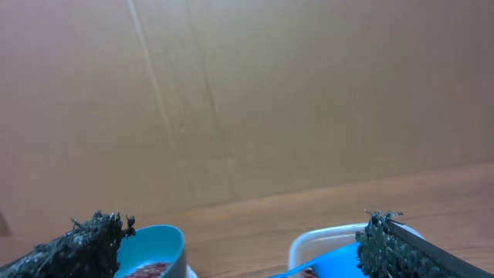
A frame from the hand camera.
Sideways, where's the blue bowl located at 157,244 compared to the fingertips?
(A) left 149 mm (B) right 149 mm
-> (A)
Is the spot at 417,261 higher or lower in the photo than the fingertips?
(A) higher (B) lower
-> (B)
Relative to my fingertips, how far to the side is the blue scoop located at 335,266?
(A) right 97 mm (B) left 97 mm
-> (A)
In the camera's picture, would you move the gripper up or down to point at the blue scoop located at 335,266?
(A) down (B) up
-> (A)
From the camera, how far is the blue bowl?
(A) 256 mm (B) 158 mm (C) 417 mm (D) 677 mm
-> (C)
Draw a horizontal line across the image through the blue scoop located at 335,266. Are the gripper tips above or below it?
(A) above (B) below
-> (A)
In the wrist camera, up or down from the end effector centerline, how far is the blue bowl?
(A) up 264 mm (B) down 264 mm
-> (B)
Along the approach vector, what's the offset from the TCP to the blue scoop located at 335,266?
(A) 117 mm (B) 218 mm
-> (A)
